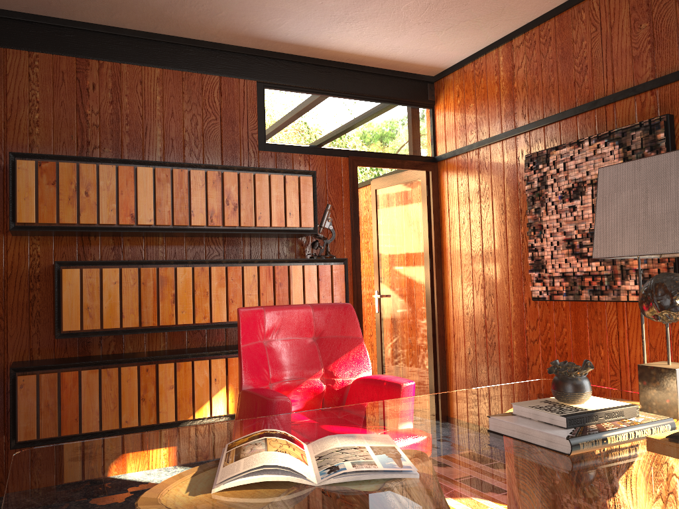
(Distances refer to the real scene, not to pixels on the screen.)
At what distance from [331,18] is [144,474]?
2.82m

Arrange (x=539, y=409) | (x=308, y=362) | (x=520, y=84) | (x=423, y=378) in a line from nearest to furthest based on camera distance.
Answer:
(x=539, y=409), (x=308, y=362), (x=520, y=84), (x=423, y=378)

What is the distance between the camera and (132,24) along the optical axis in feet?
11.1

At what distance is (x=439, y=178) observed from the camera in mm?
4374

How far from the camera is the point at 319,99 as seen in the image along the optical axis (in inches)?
158

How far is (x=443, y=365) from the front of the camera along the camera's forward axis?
4.31 m

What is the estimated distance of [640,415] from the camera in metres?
1.53

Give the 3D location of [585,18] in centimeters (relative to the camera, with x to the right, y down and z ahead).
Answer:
(133, -128, 319)

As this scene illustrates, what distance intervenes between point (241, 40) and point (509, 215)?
2.01 metres

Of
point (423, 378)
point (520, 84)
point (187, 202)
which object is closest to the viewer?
point (187, 202)

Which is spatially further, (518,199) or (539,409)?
(518,199)

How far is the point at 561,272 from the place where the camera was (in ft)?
10.7

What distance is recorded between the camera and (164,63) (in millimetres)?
3545

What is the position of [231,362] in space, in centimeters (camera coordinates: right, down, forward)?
(-61, 61, 330)

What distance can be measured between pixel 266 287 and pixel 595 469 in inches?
94.5

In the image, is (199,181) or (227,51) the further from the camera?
(227,51)

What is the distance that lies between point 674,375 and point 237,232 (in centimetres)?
236

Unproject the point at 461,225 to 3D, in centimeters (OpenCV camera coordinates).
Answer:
(86, -21, 415)

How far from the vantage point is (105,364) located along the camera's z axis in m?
3.04

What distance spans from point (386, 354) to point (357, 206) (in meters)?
1.39

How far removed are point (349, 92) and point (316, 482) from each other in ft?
10.9

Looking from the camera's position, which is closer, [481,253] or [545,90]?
[545,90]

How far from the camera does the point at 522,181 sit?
3.62m
